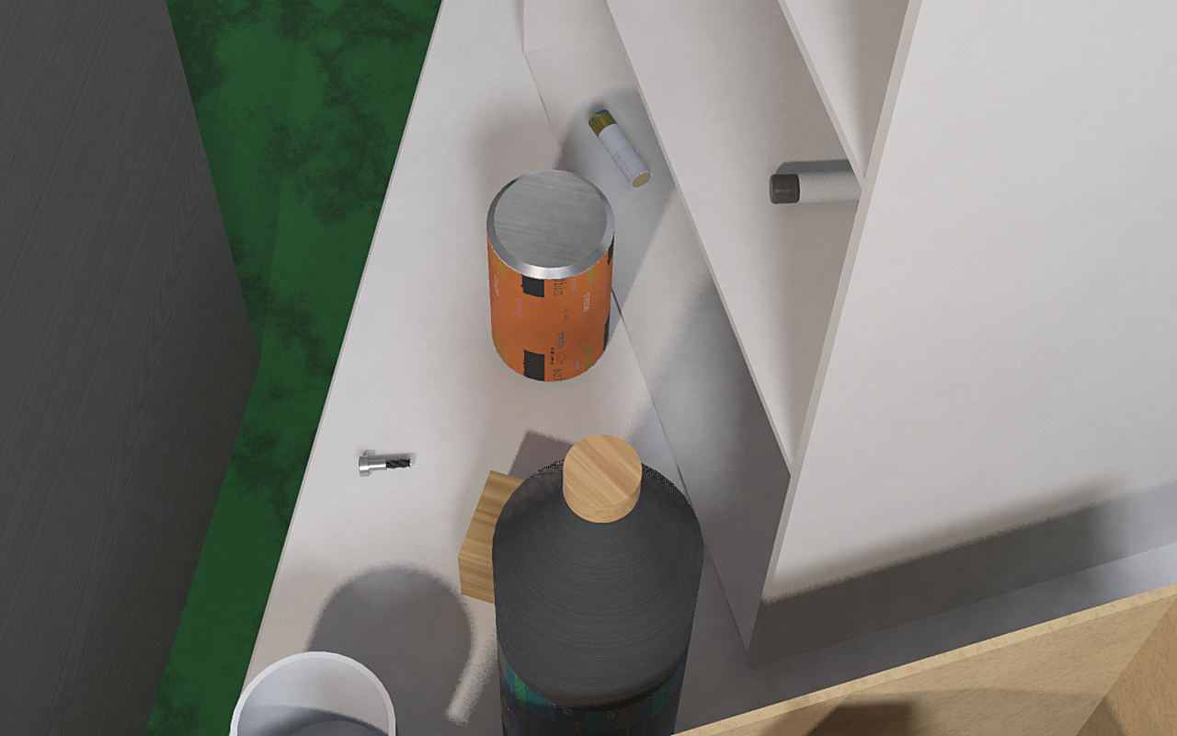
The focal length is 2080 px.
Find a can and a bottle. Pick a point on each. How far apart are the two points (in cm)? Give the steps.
Can: pixel (550, 274), depth ~ 105.1 cm
Bottle: pixel (595, 596), depth ~ 82.3 cm
Difference in the image plane ~ 14.0 cm
Depth difference = 105.1 - 82.3 = 22.8 cm
Straight-line distance = sqrt(difference in the image plane**2 + depth difference**2) = sqrt(14.0**2 + 22.8**2) = 26.8 cm
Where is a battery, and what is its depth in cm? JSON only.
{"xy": [620, 148], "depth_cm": 120.6}
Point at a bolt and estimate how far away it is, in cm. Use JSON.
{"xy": [380, 465], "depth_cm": 112.3}
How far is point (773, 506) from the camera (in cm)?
111.7
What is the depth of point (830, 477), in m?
0.879
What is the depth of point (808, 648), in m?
1.079
